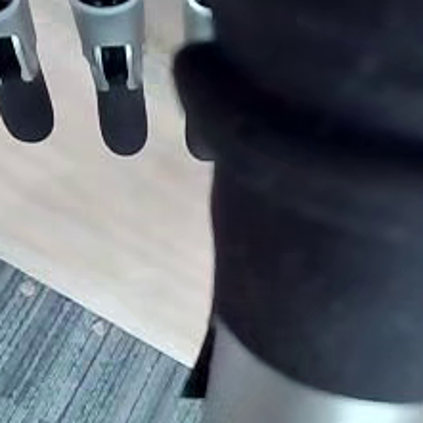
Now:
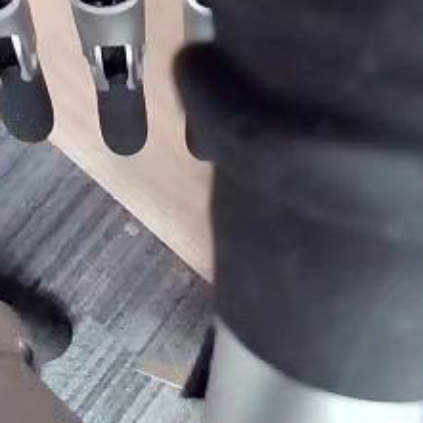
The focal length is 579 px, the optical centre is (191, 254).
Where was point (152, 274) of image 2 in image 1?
[59, 333]
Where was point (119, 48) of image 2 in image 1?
on the gripper
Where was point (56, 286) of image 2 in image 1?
out of view
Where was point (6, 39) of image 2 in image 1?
on the gripper
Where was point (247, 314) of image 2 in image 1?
on the gripper
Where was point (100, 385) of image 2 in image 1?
out of view
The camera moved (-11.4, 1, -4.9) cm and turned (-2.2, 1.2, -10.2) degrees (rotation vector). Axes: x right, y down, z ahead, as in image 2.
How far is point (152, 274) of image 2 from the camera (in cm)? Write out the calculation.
Match in image 1: (59, 333)
Lens distortion: small
Corrected for the turn = (59, 333) rotated by (2.2, -1.2, 10.2) degrees = (37, 285)
Shift in x = 37 - 152 = -115 px
Pixels from centre = 37 - 191 = -154 px
Depth = (focal length · move right - pixels from centre · move ahead) / shift = (579 · (-11.4) - (-154) · (-4.9)) / (-115) = (-6600.6 - 754.6) / (-115) = -7355.2 / (-115) = 64.0 cm
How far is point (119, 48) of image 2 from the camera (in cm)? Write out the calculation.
Match in image 1: it moves with the camera, so can't triangulate
Depth by eye ≈ 16.2 cm
